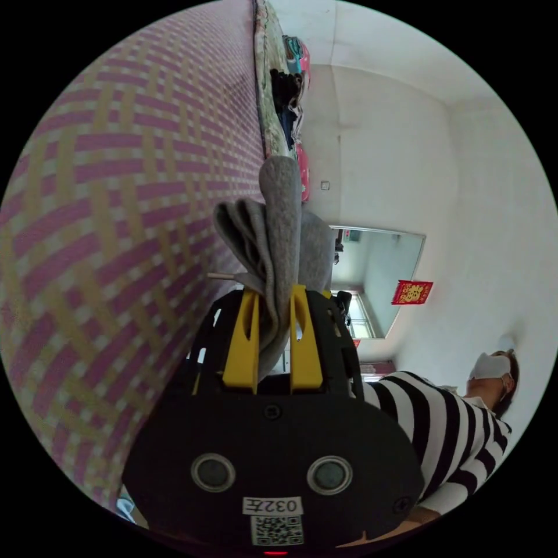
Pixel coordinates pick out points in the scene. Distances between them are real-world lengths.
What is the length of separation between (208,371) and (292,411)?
0.040 metres

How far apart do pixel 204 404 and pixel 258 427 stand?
2.1cm

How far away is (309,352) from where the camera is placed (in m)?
0.073

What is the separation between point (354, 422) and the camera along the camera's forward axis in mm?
41

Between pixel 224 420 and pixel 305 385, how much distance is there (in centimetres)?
3.5

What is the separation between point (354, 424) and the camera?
0.040 metres

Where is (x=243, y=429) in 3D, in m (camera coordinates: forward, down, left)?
(0.040, 0.047, 0.012)

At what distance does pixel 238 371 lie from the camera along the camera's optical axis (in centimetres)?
6.4

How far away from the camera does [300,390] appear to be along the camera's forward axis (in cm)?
6.0

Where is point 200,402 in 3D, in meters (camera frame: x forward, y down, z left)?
(0.046, 0.043, 0.029)

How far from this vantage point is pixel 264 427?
41 mm

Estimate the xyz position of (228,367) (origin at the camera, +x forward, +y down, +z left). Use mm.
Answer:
(65, 37, 23)

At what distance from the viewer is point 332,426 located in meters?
0.040

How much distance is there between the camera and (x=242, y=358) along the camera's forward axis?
69 mm

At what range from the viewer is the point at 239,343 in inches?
2.96
